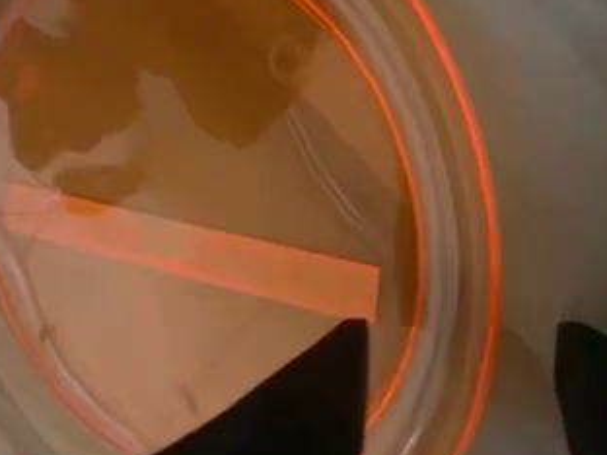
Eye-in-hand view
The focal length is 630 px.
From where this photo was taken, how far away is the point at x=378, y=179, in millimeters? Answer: Around 113 millimetres.
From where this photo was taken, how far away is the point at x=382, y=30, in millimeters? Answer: Around 108 millimetres.
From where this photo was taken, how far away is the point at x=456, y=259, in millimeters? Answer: Around 108 millimetres.
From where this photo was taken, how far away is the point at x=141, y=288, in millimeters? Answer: Around 147 millimetres.
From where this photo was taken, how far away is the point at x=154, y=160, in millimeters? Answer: Around 139 millimetres.
